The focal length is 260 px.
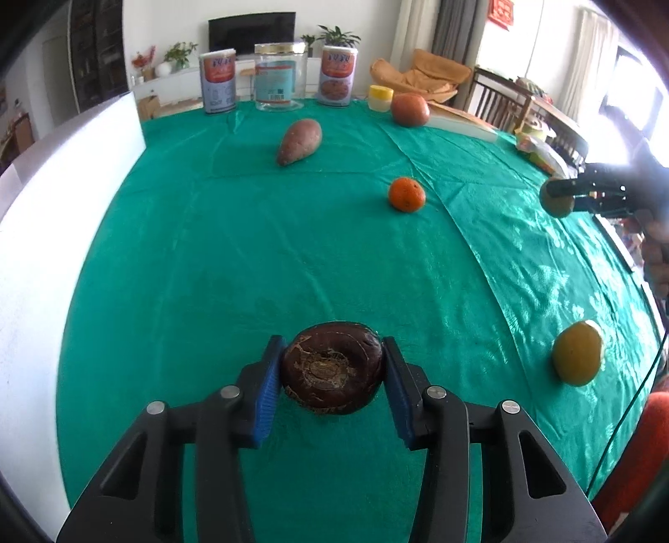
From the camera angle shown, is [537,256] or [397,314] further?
[537,256]

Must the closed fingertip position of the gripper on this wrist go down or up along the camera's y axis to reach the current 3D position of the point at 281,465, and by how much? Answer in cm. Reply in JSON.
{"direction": "down", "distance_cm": 5.6}

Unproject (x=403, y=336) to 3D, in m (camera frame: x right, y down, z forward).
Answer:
(0.043, 0.036, 0.147)

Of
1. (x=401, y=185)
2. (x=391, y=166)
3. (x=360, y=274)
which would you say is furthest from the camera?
(x=391, y=166)

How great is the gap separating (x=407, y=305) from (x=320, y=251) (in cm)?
7.0

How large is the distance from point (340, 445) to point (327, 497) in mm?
29

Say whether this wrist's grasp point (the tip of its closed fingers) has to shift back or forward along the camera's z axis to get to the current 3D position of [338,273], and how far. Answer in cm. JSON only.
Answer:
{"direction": "forward", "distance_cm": 3.9}

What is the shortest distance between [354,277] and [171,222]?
0.519ft

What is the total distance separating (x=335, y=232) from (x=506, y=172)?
0.346 m

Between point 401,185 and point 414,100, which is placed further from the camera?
point 414,100

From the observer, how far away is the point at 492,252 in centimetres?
20.2

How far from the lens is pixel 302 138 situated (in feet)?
0.767

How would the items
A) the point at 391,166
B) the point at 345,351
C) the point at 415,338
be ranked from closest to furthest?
1. the point at 345,351
2. the point at 415,338
3. the point at 391,166

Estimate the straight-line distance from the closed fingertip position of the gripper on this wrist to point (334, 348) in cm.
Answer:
2.6

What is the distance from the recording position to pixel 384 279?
6.74 inches

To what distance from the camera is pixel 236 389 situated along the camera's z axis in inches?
2.95

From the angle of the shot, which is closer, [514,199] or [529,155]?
[514,199]

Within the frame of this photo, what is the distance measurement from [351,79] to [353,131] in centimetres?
14.4

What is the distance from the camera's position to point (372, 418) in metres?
0.117

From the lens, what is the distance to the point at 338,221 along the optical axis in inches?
7.93

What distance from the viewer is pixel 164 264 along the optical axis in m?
0.159

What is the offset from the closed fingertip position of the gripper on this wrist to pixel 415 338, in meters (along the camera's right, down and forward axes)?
(0.051, 0.003, 0.016)

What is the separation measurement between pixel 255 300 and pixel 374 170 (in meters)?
0.191

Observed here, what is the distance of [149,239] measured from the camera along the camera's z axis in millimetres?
172

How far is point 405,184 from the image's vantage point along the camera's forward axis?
0.206 metres

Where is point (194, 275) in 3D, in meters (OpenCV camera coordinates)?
(-0.092, -0.001, 0.156)

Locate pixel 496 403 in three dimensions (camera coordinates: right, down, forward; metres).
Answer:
(0.103, 0.079, 0.122)
